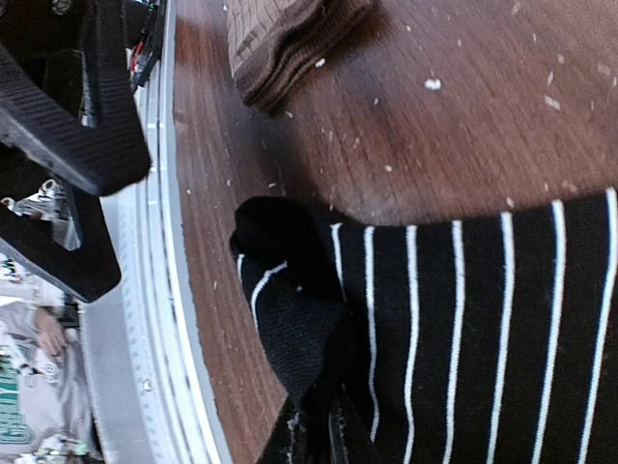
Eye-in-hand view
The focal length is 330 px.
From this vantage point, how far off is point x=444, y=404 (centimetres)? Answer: 6.8 cm
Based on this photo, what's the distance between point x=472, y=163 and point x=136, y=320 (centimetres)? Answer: 25.7 cm
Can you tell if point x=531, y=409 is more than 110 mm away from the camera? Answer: No
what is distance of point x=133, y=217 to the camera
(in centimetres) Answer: 25.0 cm
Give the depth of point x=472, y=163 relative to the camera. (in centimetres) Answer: 7.4 cm
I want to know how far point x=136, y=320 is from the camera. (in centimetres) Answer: 23.1 cm
